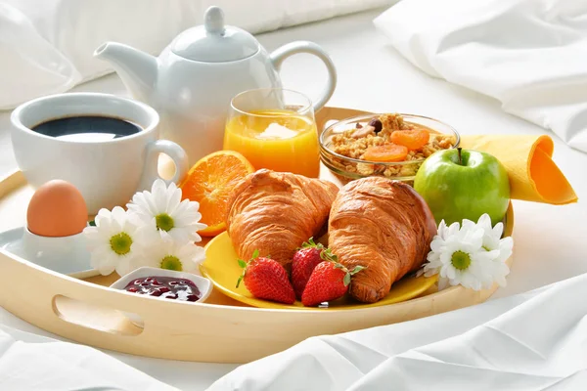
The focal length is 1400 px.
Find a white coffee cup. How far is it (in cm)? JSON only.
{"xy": [93, 157], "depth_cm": 116.9}
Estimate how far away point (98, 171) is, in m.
1.176
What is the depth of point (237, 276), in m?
1.108
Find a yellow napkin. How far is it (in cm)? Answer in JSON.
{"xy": [526, 166], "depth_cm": 121.1}
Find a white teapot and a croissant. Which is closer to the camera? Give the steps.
White teapot: at (203, 77), depth ≈ 126.7 cm
Croissant: at (380, 234), depth ≈ 109.4 cm
Comparison: 109.4 < 126.7
Closer: croissant
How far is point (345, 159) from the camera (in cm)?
126.1
